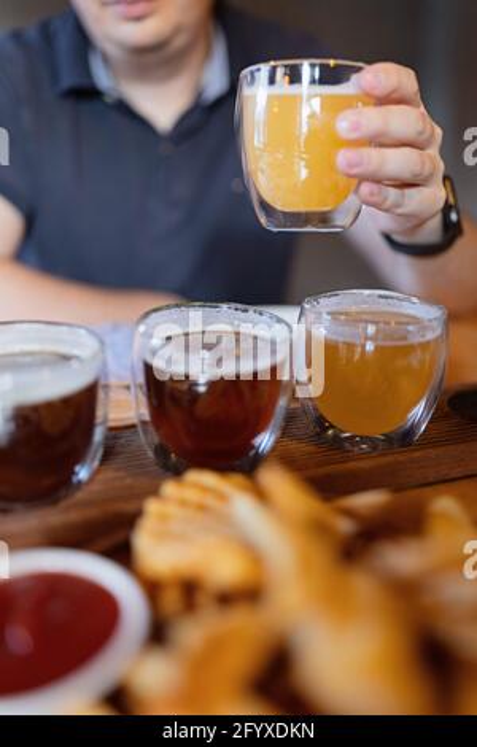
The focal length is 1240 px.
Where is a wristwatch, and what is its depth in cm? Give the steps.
Position in the image: (447, 226)
Opposite edges: (412, 256), (458, 204)
Size in pixels = √((458 - 412)² + (256 - 204)²) = 69 px
Actual size ≈ 4.5 cm
Depth = focal length × actual size / size in pixels = 1240 × 4.5 / 69 = 80.9 cm
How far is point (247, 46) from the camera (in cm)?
109.5
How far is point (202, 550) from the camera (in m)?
0.460
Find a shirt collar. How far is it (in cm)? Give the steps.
Position in the image: (209, 77)
Opposite edges: (89, 73), (229, 69)
Size in pixels = √((229 - 89)² + (73 - 69)²) = 140 px
Actual size ≈ 12.0 cm
Depth = focal length × actual size / size in pixels = 1240 × 12.0 / 140 = 106.3 cm
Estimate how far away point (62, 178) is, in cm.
106.8
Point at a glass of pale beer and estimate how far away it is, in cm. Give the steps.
Position in the image: (298, 142)
Opposite edges: (294, 61), (304, 229)
Size in pixels = √((304 - 294)² + (229 - 61)²) = 168 px
Actual size ≈ 8.5 cm
Depth = focal length × actual size / size in pixels = 1240 × 8.5 / 168 = 62.7 cm
